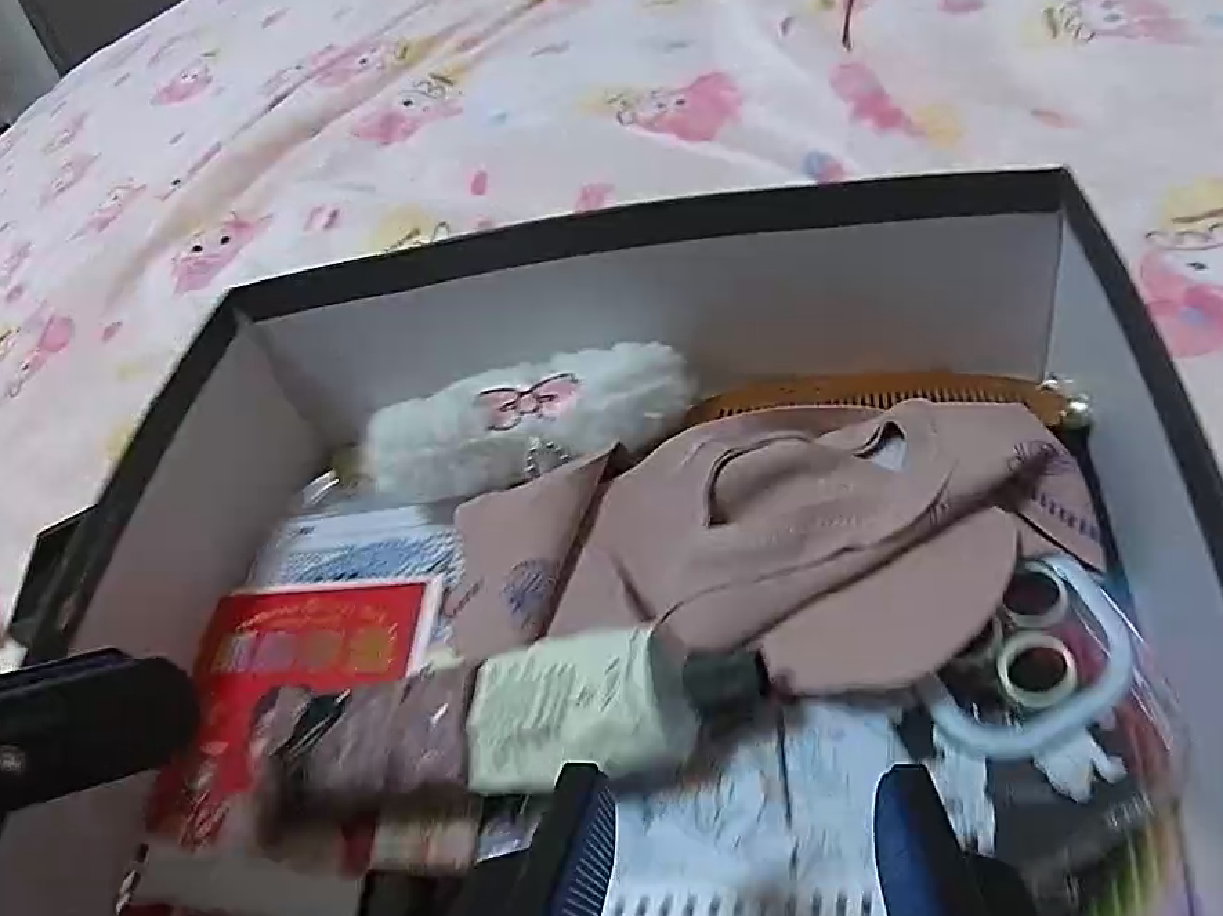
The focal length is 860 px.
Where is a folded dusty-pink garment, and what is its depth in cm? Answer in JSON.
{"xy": [822, 531], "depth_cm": 20.8}
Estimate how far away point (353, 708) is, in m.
0.204
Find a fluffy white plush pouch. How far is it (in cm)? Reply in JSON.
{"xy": [531, 420], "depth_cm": 25.4}
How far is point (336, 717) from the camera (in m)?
0.205
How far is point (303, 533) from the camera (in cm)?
27.5
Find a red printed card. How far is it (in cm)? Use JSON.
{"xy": [310, 643], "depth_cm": 24.1}
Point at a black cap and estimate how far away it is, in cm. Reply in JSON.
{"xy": [724, 684], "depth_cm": 18.2}
